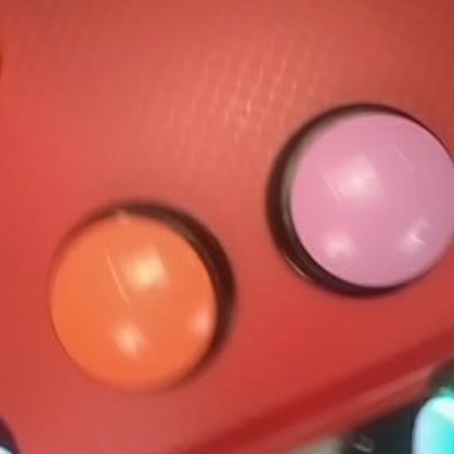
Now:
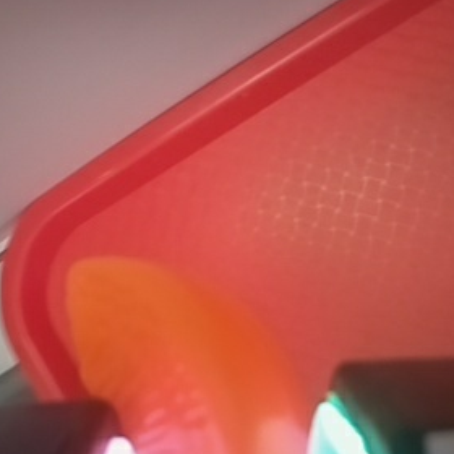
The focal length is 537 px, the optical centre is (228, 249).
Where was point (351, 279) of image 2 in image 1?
[114, 51]
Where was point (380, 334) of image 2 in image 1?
[132, 103]
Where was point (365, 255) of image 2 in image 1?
[130, 31]
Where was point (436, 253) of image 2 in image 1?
[192, 38]
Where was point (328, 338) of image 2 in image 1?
[87, 100]
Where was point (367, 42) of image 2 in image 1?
out of view
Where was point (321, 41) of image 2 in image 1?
out of view
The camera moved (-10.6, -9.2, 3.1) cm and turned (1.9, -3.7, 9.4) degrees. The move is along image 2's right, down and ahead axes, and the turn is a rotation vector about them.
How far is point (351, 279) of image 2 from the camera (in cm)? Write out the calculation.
Match in image 1: (114, 51)
Lens distortion: small
Corrected for the turn = (114, 51) rotated by (-1.9, 3.7, -9.4) degrees = (122, 91)
Parallax in x = 122 − 351 = -229 px
Pixels from centre = 122 − 228 = -106 px
Depth = (focal length × move right − pixels from centre × move ahead) / parallax = (537 × (-10.6) − (-106) × 3.1) / (-229) = (-5692.2 − (-328.6)) / (-229) = -5363.6 / (-229) = 23.4 cm
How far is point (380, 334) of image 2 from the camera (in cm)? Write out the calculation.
Match in image 1: (132, 103)
Lens distortion: small
Corrected for the turn = (132, 103) rotated by (-1.9, 3.7, -9.4) degrees = (147, 138)
Parallax in x = 147 − 380 = -233 px
Pixels from centre = 147 − 228 = -81 px
Depth = (focal length × move right − pixels from centre × move ahead) / parallax = (537 × (-10.6) − (-81) × 3.1) / (-233) = (-5692.2 − (-251.1)) / (-233) = -5441.1 / (-233) = 23.4 cm
